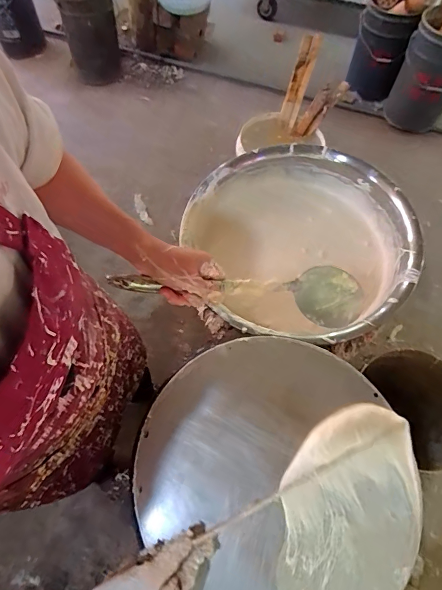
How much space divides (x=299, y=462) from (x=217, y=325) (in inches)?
17.34

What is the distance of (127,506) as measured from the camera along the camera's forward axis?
1.23 meters

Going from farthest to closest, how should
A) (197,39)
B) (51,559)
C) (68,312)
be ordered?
(197,39) > (51,559) > (68,312)

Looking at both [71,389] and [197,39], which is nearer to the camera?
[71,389]

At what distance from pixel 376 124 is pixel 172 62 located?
122.2cm

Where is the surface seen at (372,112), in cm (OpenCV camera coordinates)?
(83.4, -100.2, 213.4)

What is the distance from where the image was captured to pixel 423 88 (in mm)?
1897

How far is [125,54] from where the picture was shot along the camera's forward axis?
2311 mm

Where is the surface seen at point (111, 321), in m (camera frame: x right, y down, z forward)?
(-0.196, 0.047, 0.681)

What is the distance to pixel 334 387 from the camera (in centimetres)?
58.8

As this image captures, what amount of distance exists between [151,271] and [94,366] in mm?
157

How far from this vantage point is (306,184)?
1021 millimetres

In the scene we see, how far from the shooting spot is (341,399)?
0.58 meters

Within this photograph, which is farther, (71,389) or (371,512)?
(371,512)

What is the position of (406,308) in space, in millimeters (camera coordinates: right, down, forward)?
(788, 59, 1661)

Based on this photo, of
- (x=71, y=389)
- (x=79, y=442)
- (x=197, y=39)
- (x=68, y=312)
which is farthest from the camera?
(x=197, y=39)

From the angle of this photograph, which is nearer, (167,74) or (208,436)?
(208,436)

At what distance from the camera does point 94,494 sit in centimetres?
121.0

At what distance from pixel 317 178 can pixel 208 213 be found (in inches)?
11.90

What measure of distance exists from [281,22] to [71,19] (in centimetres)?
123.6

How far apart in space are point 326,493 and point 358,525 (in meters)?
0.05

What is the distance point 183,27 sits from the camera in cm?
216.8

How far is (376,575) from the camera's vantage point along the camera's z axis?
0.49 m
